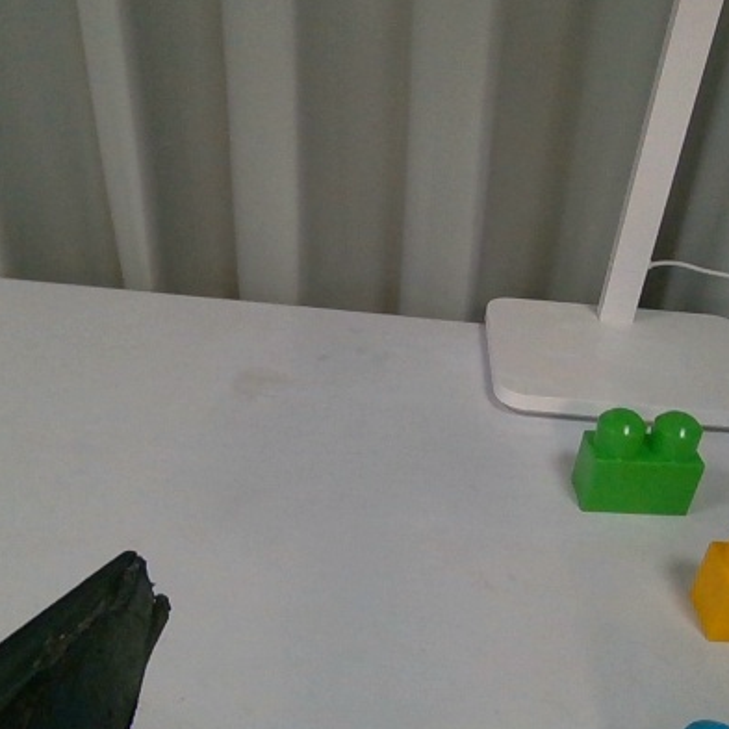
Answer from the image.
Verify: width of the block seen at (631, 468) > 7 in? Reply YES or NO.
NO.

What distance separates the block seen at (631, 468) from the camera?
43.3 cm.

